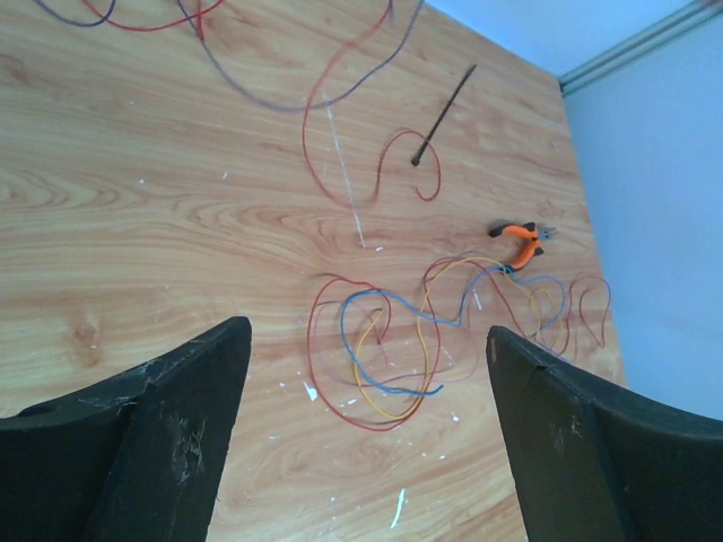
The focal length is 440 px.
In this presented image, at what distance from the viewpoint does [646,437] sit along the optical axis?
6.2 cm

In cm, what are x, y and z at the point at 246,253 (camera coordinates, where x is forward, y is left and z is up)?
(35.6, 9.8, 1.7)

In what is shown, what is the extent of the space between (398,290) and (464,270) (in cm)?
11.7

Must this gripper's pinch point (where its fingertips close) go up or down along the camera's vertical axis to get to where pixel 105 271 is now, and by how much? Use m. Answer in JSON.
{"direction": "up", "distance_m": 0.021}

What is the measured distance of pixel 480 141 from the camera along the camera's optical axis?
0.615 meters

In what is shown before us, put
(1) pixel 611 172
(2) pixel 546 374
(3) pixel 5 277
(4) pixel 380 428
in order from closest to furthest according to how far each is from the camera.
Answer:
(2) pixel 546 374
(3) pixel 5 277
(4) pixel 380 428
(1) pixel 611 172

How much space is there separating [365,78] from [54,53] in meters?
0.294

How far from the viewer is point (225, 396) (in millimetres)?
125

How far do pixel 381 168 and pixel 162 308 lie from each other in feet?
0.884

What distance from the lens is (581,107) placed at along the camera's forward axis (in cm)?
87.9

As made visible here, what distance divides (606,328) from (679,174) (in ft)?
0.975

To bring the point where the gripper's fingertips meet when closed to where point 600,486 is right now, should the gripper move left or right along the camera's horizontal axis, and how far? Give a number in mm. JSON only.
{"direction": "right", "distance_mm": 40}

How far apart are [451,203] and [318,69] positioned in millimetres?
218

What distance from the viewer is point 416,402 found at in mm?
436

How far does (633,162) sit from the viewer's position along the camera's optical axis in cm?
81.0

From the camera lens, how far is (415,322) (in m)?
0.459

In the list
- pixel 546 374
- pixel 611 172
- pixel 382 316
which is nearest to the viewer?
pixel 546 374

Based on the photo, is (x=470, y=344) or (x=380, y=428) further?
(x=470, y=344)

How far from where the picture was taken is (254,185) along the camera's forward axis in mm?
373

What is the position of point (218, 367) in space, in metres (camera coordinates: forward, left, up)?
(0.119, 0.041, -0.025)

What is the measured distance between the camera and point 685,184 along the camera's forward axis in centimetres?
74.9

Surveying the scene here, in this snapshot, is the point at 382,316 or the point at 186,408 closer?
the point at 186,408

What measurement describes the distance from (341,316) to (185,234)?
0.492 ft

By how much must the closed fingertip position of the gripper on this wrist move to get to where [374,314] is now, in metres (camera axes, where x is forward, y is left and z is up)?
(0.277, -0.007, -0.019)

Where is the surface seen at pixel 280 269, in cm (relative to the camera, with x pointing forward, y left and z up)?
(37.3, 7.4, 0.5)

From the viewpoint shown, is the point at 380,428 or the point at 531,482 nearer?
the point at 531,482

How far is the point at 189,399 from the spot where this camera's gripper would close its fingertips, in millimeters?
64
